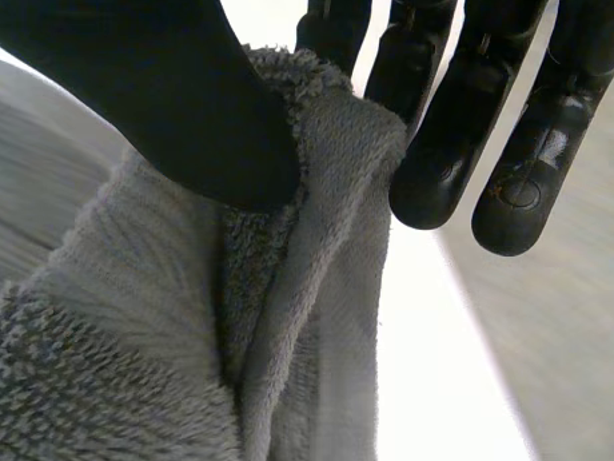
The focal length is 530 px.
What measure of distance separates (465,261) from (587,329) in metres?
0.181

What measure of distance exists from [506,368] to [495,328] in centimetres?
5.1

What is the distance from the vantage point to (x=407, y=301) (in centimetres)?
56.8

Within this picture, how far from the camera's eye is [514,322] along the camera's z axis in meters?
0.629

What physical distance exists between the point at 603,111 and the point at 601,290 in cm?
23.7

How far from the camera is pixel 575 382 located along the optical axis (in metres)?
0.562

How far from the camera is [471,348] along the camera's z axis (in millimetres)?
632

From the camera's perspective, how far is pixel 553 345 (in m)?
0.592

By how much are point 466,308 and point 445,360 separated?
0.453 feet

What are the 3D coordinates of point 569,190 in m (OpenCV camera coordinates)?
(0.333, -0.051, 0.643)

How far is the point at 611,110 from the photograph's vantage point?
64.3 centimetres

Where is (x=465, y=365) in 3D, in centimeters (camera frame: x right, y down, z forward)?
(18.3, 15.6, 59.2)

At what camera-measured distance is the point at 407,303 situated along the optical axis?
1.850 feet

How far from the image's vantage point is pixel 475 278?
2.241ft
